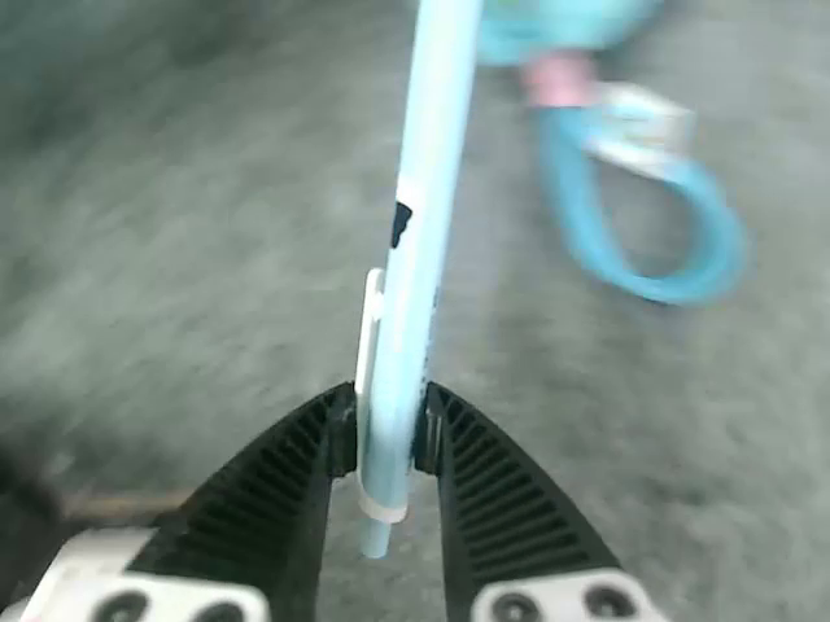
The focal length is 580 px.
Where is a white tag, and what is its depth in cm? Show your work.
Position in the image: (641, 132)
Opposite edges: (623, 166), (652, 94)
Apparent span = √((652 − 623)² + (166 − 94)²) = 78 px
Physical span ≈ 2.7 cm
Distance from the camera = focal length × physical span ÷ apparent span = 580 × 2.7 ÷ 78 = 20.1 cm
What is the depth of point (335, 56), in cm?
19.3
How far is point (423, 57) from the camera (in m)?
0.099
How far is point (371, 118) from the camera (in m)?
0.198
